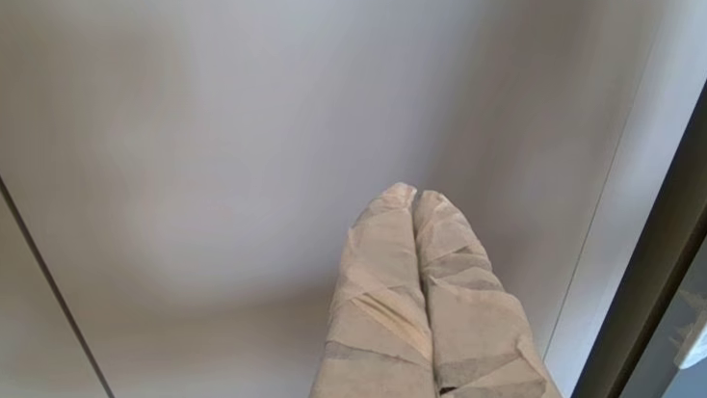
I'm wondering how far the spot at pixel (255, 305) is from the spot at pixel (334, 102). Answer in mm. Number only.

197

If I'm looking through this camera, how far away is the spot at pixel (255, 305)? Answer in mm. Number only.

529

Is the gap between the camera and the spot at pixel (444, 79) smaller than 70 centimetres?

yes

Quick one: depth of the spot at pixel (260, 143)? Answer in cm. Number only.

42.8

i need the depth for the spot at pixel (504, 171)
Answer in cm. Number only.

51.3

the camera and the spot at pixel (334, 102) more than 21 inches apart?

no

